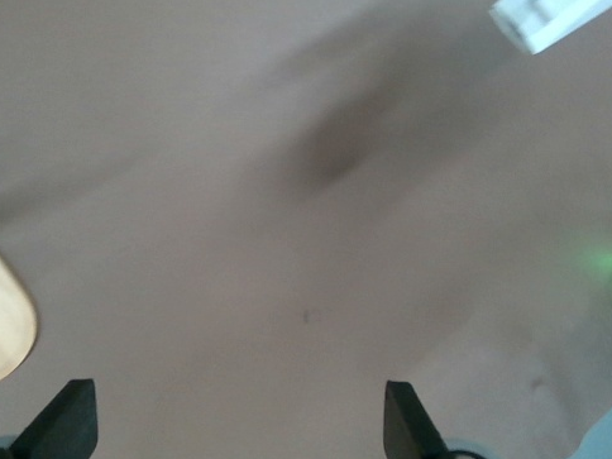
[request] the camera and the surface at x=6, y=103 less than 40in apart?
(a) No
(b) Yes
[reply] (b) Yes
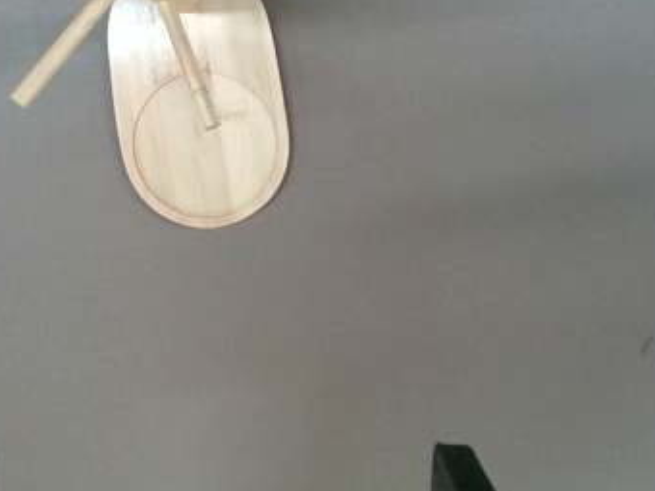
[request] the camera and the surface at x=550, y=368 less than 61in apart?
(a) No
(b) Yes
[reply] (b) Yes
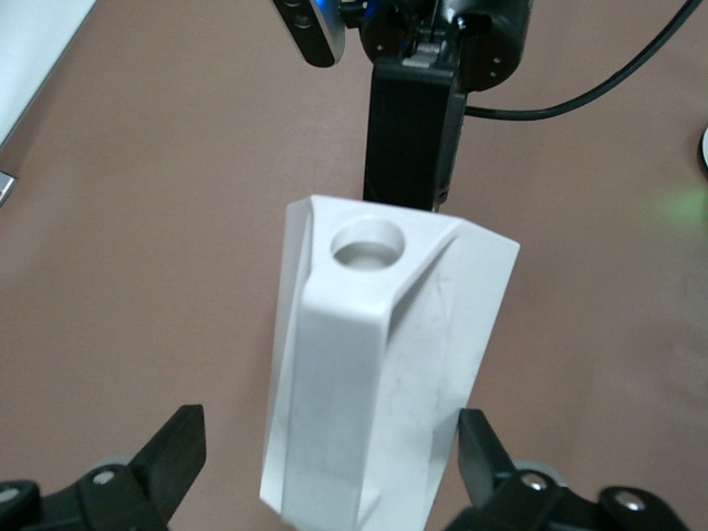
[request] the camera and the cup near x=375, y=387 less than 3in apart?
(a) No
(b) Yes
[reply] (a) No
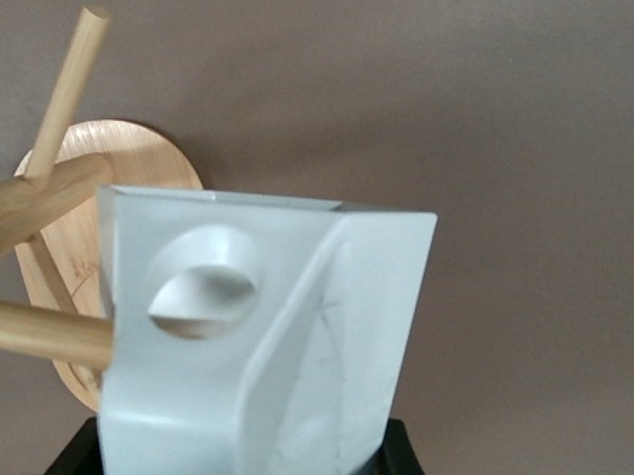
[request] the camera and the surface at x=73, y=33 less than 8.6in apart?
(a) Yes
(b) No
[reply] (b) No
